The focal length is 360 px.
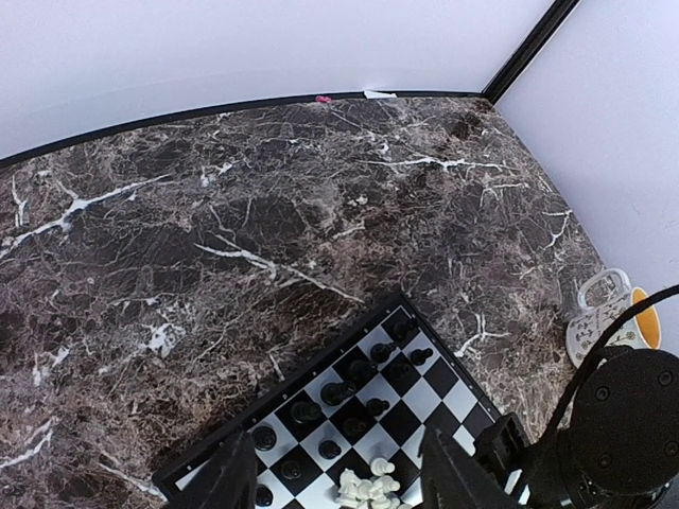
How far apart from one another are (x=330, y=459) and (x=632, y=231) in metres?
0.708

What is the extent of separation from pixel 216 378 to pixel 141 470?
0.332 feet

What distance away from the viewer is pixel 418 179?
0.468 meters

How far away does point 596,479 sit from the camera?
0.096 meters

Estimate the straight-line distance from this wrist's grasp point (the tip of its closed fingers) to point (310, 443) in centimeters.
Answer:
19.4

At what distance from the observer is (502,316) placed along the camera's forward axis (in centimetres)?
40.9

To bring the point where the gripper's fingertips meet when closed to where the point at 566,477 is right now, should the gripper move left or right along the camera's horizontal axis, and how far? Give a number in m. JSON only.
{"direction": "right", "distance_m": 0.131}

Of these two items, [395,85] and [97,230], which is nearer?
[97,230]

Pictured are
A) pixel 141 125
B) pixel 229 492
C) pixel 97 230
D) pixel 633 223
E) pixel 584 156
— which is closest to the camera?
pixel 229 492

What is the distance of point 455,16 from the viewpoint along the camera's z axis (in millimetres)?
476

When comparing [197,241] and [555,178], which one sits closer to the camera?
[197,241]

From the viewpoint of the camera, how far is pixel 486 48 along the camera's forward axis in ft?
1.918

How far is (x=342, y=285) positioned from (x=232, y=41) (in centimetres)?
30.5

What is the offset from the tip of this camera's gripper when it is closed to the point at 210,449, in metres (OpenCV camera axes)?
(-0.092, 0.090, 0.144)

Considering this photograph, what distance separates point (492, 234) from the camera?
0.470 m

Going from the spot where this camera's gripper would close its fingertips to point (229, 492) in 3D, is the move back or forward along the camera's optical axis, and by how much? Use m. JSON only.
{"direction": "back", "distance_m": 0.027}

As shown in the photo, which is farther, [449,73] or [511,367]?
[449,73]

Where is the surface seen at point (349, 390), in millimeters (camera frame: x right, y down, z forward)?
(16, 110, 283)

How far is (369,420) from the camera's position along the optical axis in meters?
0.284

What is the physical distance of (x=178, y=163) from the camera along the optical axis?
1.178 feet

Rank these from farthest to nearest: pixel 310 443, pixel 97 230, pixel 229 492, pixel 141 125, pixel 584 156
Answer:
pixel 584 156
pixel 141 125
pixel 97 230
pixel 310 443
pixel 229 492

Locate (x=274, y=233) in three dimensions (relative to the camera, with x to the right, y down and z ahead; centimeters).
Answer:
(-5.6, -2.2, 35.9)

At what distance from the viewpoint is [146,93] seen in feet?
1.197

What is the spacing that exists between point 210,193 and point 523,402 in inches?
16.51

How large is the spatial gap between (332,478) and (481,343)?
0.740 feet

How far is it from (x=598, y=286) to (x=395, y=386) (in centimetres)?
46.9

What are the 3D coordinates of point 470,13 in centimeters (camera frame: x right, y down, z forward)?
(23.2, -40.2, 48.0)
